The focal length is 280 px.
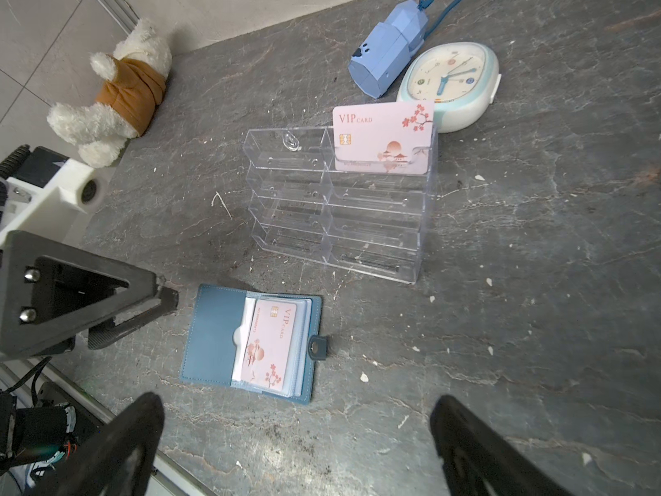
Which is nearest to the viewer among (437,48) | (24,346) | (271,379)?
(24,346)

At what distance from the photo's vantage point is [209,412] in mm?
311

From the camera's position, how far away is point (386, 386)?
0.267 metres

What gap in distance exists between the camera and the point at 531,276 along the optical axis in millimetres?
265

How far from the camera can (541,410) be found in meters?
0.232

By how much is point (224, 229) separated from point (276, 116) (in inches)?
7.78

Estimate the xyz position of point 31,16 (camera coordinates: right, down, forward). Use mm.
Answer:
(-593, -433, 487)

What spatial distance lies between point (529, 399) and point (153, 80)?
0.785m

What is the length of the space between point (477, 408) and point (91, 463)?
0.868 feet

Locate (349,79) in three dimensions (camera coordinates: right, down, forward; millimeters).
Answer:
(25, -240, 430)

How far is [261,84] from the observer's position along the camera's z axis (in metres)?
0.503

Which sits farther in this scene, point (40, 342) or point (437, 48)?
point (437, 48)

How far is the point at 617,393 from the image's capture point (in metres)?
0.224

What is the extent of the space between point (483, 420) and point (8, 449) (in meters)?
0.513

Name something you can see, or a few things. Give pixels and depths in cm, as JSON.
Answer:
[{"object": "credit cards", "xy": [271, 343], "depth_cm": 30.8}, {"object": "card holder", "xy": [212, 337], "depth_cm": 32.7}]

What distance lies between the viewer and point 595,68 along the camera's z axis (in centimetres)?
31.4

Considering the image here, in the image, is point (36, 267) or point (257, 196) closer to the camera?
point (36, 267)

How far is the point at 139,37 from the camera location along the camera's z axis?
21.29 inches
